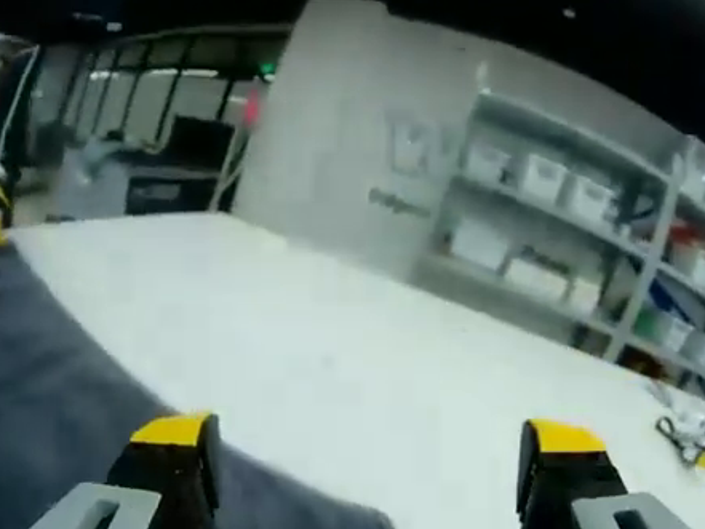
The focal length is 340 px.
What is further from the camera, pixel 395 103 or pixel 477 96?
pixel 395 103

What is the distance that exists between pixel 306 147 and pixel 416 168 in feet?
2.871

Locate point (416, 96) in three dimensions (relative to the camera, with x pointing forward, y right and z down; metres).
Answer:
(2.418, 0.502, -1.328)

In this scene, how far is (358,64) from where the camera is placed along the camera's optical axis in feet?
7.724

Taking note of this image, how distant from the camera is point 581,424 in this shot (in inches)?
17.65

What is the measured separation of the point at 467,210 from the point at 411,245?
513 millimetres

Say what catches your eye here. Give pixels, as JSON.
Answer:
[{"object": "towel", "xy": [2, 413]}]

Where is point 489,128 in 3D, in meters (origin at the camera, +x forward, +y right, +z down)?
(2.260, 1.030, -1.025)

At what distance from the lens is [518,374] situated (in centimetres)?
59.8

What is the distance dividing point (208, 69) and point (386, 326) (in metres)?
4.003

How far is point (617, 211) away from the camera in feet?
6.762

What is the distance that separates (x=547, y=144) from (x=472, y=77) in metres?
0.791

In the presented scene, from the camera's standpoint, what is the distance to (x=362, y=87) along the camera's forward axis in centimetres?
249.1

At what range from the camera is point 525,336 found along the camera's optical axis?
0.855m

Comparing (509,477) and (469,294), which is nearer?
(509,477)

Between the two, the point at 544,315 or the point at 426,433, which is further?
the point at 544,315

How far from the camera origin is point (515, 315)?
2379 millimetres

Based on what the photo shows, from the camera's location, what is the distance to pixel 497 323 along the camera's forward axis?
896mm
